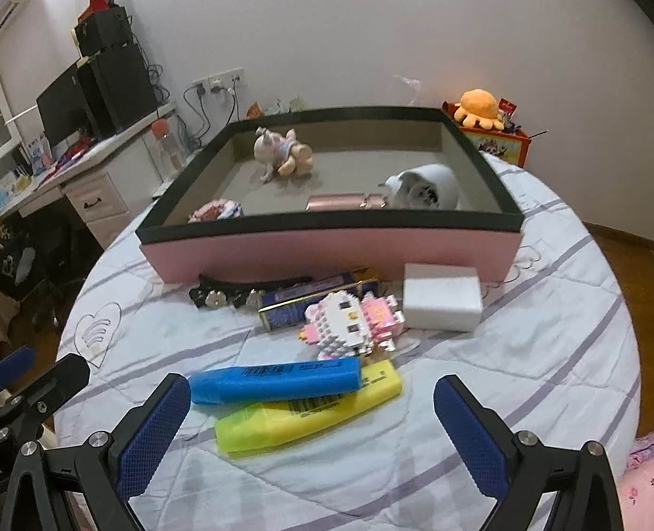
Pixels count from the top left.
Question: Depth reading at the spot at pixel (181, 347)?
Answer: 179 mm

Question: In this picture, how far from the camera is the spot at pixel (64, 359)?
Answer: 91 mm

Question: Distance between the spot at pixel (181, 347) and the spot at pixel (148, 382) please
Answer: 35 mm

